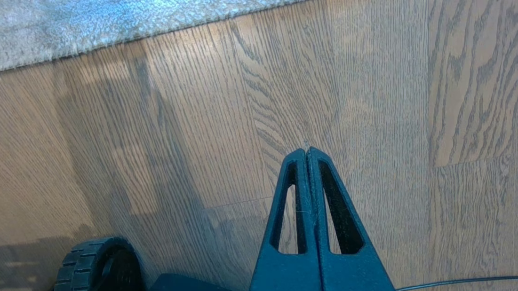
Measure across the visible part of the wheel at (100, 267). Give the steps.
Actual size ≈ 12.8 cm
Edges: (58, 269), (139, 267)
Apparent size = sqrt((139 - 58)^2 + (269 - 267)^2) = 81 px
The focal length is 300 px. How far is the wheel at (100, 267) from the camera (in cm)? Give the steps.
Distance = focal length * actual size / apparent size = 300 * 12.8 / 81 = 47.4 cm
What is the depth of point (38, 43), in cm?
38.8
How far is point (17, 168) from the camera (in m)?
0.48
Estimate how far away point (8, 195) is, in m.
0.50
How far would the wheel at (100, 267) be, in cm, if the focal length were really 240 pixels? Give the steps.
Distance = focal length * actual size / apparent size = 240 * 12.8 / 81 = 37.9 cm
